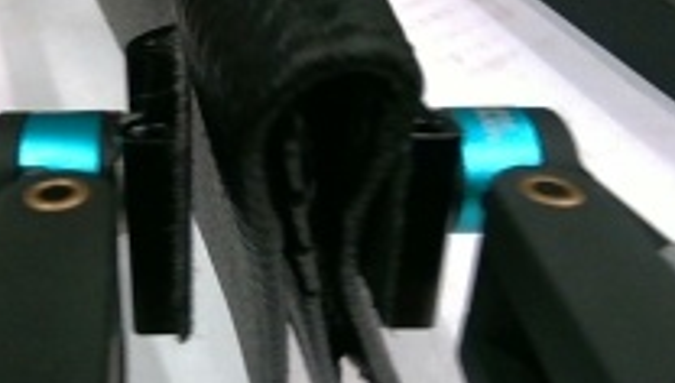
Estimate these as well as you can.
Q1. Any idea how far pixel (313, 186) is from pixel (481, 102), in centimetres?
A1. 17.7

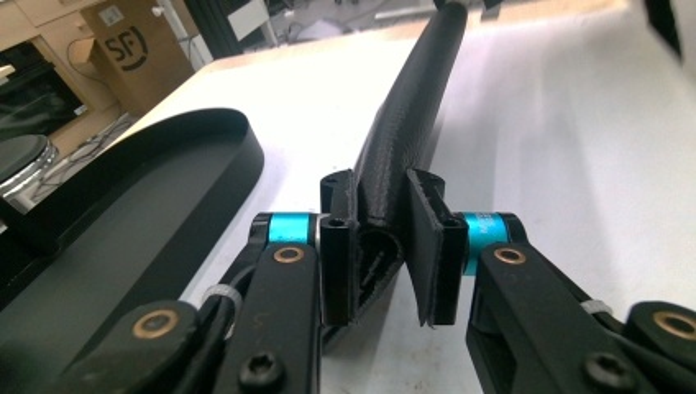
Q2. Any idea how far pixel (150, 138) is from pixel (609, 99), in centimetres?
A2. 36.7

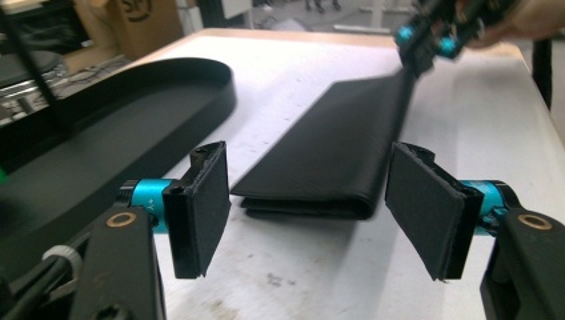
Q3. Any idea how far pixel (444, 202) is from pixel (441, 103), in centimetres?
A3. 25.1

